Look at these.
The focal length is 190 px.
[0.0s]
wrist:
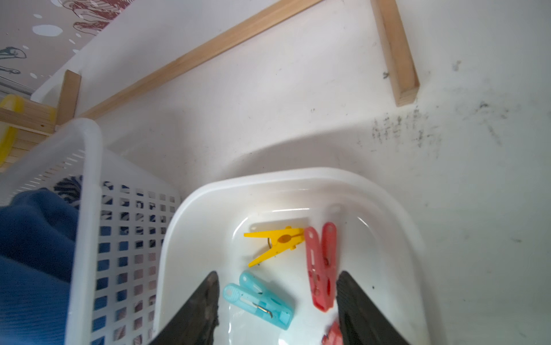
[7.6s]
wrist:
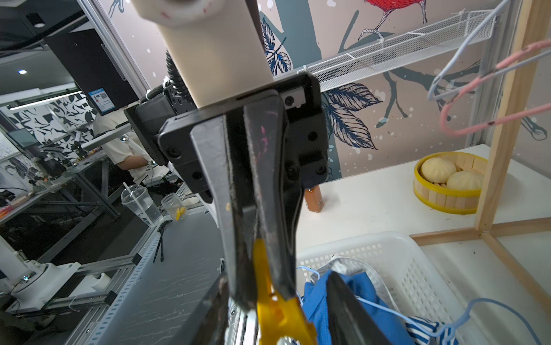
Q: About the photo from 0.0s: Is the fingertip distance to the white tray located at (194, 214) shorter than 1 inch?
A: no
